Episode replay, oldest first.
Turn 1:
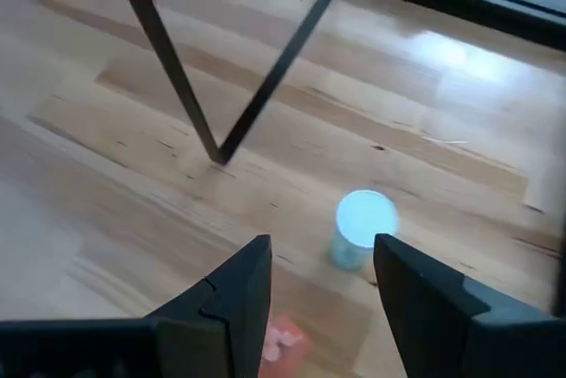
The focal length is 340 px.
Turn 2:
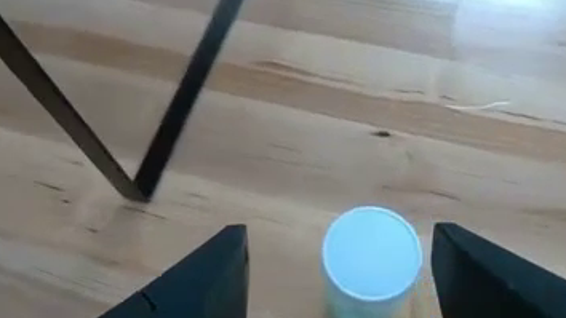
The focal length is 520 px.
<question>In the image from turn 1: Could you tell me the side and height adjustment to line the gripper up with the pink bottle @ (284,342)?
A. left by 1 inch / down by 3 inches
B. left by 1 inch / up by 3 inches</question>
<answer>A. left by 1 inch / down by 3 inches</answer>
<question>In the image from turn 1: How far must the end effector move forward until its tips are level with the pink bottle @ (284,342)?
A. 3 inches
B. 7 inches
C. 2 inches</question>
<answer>C. 2 inches</answer>
